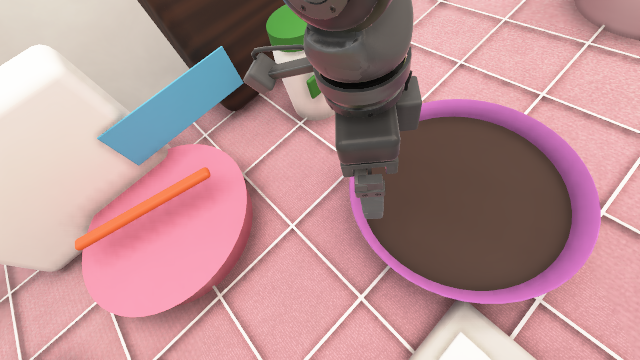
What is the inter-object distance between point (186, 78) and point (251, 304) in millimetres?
371

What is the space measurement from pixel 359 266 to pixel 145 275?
12.38 inches

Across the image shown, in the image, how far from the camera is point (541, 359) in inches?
11.84

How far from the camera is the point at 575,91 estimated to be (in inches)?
17.62

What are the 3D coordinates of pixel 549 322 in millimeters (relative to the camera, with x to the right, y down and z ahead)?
(270, 168, 314)

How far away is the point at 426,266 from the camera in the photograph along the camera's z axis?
0.33 m

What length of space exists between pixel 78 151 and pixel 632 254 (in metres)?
0.76

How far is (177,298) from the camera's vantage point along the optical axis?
0.37 m

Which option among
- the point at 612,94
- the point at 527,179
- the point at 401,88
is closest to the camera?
the point at 401,88

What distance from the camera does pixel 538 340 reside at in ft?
1.01

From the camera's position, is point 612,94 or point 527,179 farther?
point 612,94

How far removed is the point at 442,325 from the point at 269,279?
0.791ft

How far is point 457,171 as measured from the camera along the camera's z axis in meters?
0.38

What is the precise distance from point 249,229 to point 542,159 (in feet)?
1.46

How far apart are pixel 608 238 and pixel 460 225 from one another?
18.7 centimetres

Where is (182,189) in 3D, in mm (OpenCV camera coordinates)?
(-204, 14, 397)

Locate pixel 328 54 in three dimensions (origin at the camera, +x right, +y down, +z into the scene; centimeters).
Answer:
(0.5, -7.1, 15.0)

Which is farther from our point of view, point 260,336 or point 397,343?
point 260,336

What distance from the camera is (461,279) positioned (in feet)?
1.04

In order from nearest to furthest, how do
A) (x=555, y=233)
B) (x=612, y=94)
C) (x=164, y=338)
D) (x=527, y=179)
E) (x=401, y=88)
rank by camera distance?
(x=401, y=88) → (x=555, y=233) → (x=527, y=179) → (x=164, y=338) → (x=612, y=94)

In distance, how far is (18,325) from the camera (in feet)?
1.51

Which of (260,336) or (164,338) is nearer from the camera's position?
(260,336)

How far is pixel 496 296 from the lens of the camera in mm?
287
